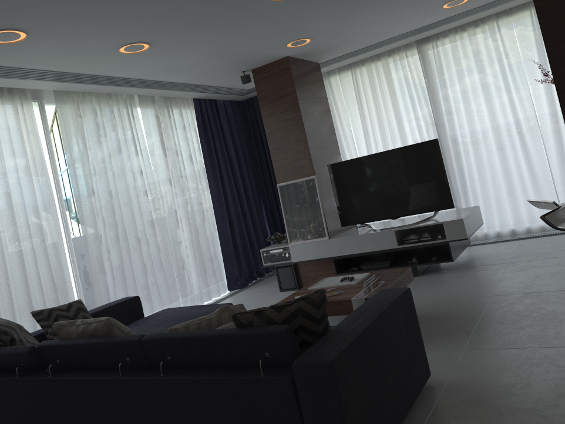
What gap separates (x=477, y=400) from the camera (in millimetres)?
2485

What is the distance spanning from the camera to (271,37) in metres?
4.74

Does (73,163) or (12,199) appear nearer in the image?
(12,199)

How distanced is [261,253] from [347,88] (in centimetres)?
253

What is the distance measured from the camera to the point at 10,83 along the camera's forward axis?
4.39 metres

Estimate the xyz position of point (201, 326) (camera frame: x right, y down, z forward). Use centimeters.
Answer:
(-39, 54, 252)

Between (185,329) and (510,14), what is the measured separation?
207 inches

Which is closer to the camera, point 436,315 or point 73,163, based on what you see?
point 436,315

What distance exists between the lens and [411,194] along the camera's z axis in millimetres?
5287

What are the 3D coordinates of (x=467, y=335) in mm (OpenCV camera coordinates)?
(1148, 763, 3330)

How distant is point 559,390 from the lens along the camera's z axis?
241 centimetres

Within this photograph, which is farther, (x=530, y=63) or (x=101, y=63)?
(x=530, y=63)

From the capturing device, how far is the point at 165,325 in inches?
159

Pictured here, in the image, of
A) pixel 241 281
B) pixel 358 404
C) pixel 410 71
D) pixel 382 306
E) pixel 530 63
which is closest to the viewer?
pixel 358 404

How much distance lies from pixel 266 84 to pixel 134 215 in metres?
2.04

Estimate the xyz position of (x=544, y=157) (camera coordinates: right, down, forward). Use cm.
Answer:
(293, -61, 582)

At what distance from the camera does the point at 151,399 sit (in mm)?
2422

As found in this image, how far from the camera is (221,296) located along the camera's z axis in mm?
6616

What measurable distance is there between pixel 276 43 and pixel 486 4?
7.40 feet

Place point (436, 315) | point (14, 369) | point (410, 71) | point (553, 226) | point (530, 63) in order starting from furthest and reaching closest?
point (410, 71), point (530, 63), point (436, 315), point (14, 369), point (553, 226)

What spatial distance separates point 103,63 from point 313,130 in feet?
7.86

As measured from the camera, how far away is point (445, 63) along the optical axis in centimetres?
617

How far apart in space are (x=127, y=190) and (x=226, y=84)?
182cm
